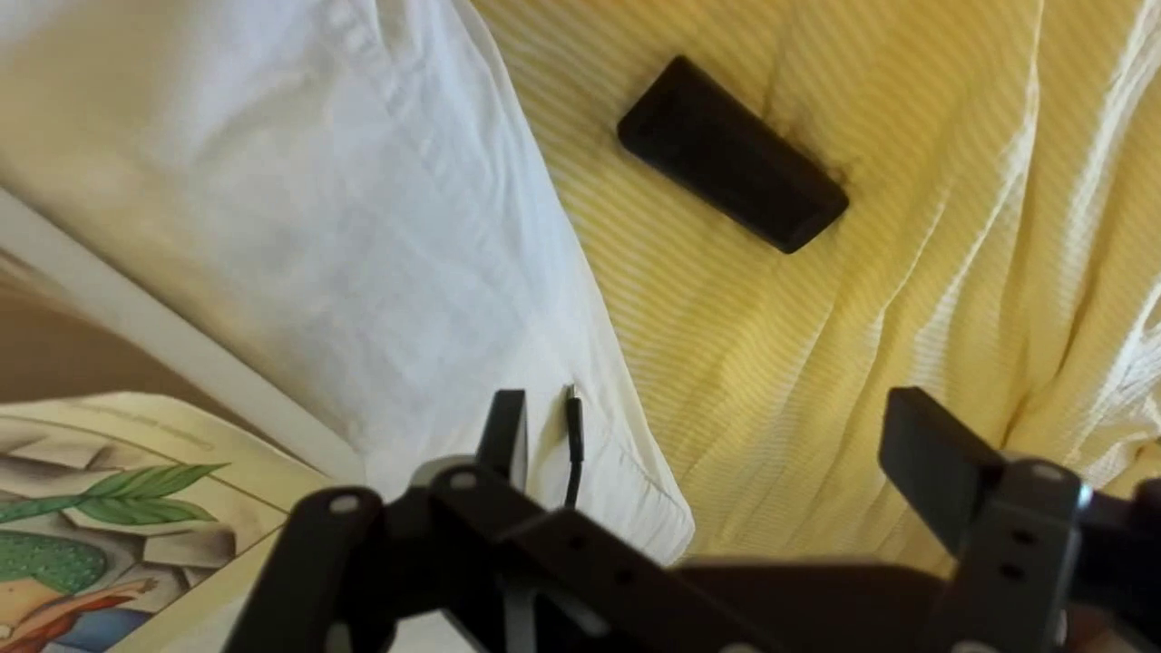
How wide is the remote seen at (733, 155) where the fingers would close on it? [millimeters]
approx. 53 mm
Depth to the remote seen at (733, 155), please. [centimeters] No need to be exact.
approx. 37 cm
